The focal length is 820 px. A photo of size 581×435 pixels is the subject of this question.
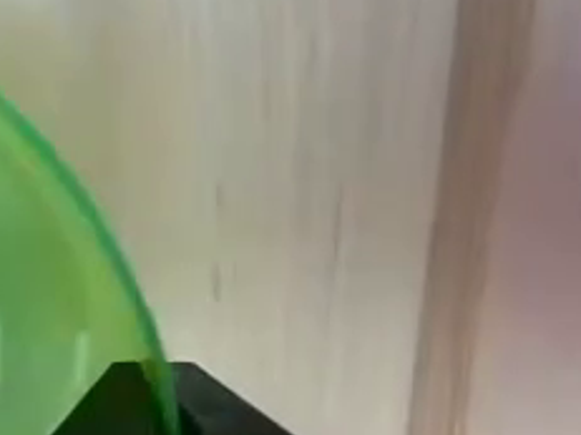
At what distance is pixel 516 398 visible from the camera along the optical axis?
0.526 ft

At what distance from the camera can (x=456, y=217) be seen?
0.493 feet

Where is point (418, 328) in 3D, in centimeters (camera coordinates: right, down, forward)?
(2.2, 2.0, 15.4)

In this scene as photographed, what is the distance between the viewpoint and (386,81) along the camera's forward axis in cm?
14.2

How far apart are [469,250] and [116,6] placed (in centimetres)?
7.3

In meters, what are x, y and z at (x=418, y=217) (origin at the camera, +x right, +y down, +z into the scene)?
(0.021, 0.000, 0.149)

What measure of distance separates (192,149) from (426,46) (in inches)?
1.60

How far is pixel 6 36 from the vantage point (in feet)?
0.42

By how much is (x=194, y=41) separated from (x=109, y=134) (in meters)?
0.02

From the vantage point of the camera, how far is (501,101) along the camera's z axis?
0.482ft

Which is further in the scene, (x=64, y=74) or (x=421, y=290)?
(x=421, y=290)

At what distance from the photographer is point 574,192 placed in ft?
0.50

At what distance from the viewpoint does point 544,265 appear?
155 mm

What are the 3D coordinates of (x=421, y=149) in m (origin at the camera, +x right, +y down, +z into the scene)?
(0.020, -0.011, 0.146)

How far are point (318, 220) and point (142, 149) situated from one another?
0.03m

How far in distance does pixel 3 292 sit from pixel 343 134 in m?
0.06

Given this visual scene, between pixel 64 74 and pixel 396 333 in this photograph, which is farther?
pixel 396 333

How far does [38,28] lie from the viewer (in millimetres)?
129

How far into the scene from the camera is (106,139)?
0.14m

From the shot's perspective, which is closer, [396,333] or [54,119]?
[54,119]
